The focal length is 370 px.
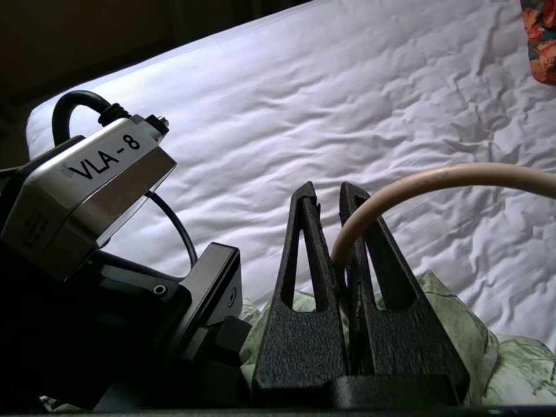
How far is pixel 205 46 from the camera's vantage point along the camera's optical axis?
28.83 inches

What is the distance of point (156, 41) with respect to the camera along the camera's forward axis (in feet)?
5.40

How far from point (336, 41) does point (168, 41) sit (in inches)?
46.55

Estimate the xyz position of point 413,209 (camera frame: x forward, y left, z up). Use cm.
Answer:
(58.9, -21.9, -0.1)

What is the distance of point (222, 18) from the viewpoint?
1.70 metres

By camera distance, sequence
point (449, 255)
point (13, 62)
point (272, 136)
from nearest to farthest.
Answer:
1. point (449, 255)
2. point (272, 136)
3. point (13, 62)

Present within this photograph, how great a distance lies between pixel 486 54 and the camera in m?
0.72

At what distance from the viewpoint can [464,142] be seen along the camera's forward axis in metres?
0.64

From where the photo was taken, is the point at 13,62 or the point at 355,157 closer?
the point at 355,157

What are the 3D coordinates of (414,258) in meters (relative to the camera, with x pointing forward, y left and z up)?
(0.557, -0.208, -0.076)

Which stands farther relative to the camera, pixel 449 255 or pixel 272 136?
pixel 272 136

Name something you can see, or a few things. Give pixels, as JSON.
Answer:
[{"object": "cream wire hanger", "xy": [510, 173]}, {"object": "shirt", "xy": [452, 324]}]

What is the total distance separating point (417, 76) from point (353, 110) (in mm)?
157

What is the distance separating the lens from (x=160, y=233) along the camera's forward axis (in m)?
0.58

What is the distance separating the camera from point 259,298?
21.02 inches

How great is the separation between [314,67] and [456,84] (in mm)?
276

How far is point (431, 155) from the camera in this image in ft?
2.06

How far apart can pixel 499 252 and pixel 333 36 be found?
512 millimetres
